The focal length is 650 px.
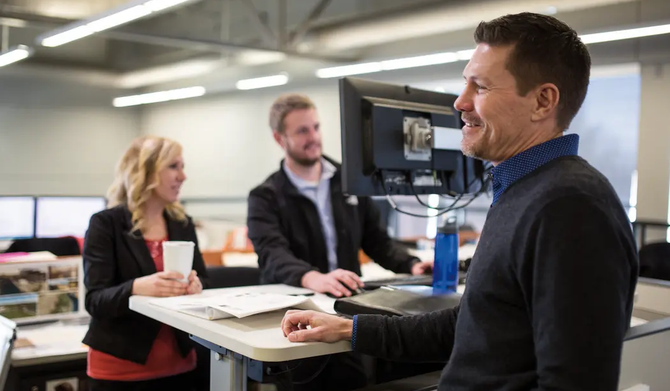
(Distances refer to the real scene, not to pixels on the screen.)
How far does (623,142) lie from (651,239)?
1140 millimetres

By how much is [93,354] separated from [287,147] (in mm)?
956

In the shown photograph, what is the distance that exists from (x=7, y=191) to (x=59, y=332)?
7994 millimetres

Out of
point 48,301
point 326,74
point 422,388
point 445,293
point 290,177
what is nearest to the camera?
point 422,388

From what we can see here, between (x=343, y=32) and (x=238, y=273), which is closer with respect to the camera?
(x=238, y=273)

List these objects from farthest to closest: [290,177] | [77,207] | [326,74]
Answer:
1. [326,74]
2. [77,207]
3. [290,177]

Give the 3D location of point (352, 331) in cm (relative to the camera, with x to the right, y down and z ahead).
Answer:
(3, 27, 132)

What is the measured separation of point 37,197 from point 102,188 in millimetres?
6671

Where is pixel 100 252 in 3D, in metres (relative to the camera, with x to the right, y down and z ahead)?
(-0.74, 0.18, 2.05)

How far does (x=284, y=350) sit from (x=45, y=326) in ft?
6.48

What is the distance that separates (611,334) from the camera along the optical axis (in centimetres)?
90

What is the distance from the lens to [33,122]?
10178 millimetres

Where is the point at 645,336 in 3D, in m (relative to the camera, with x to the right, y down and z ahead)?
(0.79, 0.36, 1.67)

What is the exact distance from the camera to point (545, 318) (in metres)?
0.91

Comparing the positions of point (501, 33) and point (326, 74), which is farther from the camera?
point (326, 74)

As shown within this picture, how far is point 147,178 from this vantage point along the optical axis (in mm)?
2189

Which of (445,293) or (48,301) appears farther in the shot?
(48,301)

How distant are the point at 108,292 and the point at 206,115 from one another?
30.2ft

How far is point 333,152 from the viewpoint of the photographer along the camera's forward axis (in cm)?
843

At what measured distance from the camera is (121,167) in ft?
7.50

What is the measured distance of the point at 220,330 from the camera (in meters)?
1.35

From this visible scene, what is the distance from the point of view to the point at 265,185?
234cm

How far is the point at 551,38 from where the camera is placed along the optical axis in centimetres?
104
